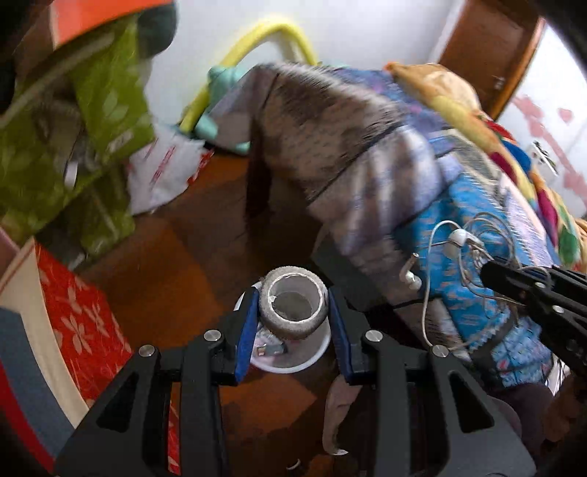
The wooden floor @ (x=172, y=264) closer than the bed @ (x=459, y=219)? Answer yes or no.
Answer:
No
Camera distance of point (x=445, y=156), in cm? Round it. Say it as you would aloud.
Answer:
Thirty-one centimetres
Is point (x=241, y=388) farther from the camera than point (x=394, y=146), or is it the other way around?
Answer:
Point (x=241, y=388)
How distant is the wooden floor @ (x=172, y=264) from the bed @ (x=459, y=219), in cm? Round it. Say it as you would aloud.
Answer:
Sixty-nine centimetres
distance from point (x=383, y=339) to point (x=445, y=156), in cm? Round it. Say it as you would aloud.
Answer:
Thirty-eight centimetres
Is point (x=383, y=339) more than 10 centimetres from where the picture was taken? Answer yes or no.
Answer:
No
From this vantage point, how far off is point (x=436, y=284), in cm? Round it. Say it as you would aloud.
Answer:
Twenty-six centimetres
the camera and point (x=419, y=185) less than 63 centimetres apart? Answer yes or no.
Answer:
Yes
